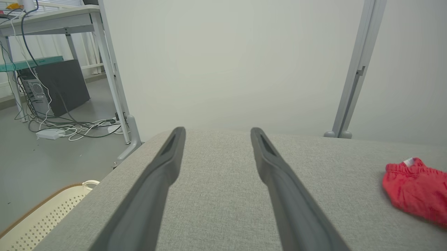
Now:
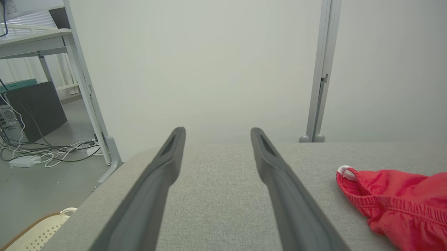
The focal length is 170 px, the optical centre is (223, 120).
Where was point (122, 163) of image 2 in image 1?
[141, 143]
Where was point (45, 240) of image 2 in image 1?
[67, 208]
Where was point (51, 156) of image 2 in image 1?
[74, 130]
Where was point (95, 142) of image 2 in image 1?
[115, 121]
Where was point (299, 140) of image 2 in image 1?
[324, 135]
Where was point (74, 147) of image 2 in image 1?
[96, 124]
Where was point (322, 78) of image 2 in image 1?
[357, 71]
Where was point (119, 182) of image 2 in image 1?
[142, 159]
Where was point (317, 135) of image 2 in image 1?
[344, 132]
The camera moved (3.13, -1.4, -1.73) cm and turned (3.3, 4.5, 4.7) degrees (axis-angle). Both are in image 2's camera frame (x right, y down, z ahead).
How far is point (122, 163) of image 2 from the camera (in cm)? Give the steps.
Same point in image 1: (141, 143)
Lens distortion: small
Corrected for the turn = (141, 143) rotated by (-3.3, -4.5, -4.7) degrees = (126, 162)
Shift in x = 126 - 122 = 4 px, too small to triangulate
Depth by eye: about 92.4 cm
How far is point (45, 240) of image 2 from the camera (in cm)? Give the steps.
Same point in image 1: (67, 208)
Lens distortion: too large to triangulate
Depth by eye: about 49.0 cm
